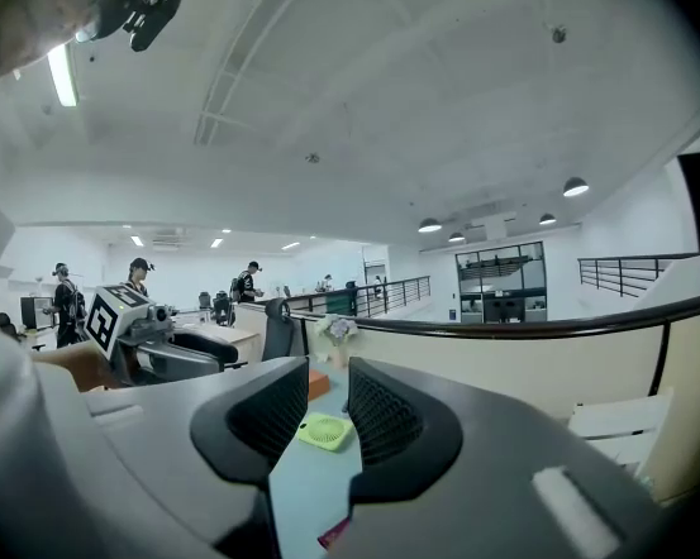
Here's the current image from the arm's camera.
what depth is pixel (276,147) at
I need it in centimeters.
Pixel (276,147) sits about 253.0 cm away.
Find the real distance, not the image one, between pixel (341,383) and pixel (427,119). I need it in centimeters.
353.8 cm or so.
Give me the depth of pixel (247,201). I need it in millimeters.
The depth is 2471 mm.
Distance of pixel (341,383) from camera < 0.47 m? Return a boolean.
False
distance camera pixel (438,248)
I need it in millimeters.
I'd estimate 6720 mm.
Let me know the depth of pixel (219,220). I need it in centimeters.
219.5 cm from the camera.
